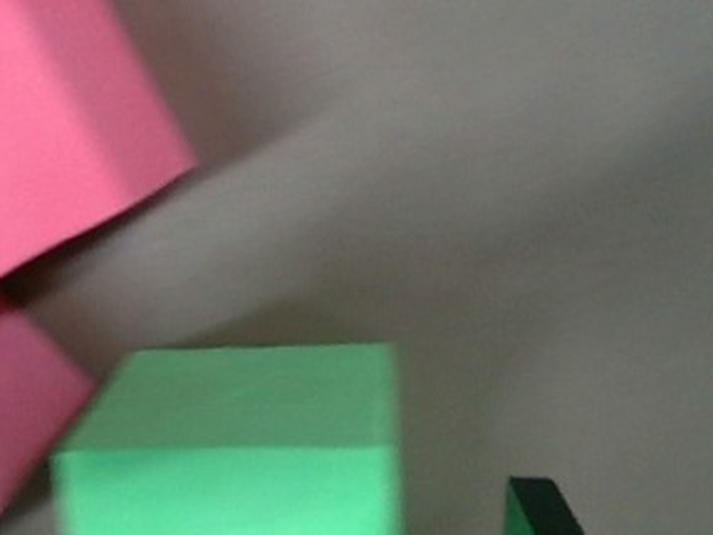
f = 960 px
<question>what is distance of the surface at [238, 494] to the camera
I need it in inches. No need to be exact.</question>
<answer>7</answer>
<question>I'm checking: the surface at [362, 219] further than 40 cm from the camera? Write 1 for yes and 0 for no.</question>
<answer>0</answer>
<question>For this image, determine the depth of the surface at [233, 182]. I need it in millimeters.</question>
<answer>223</answer>
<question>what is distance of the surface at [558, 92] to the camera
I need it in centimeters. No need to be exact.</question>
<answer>22</answer>
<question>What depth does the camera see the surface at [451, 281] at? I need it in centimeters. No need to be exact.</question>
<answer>23</answer>
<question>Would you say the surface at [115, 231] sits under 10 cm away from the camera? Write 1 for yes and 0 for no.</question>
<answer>0</answer>
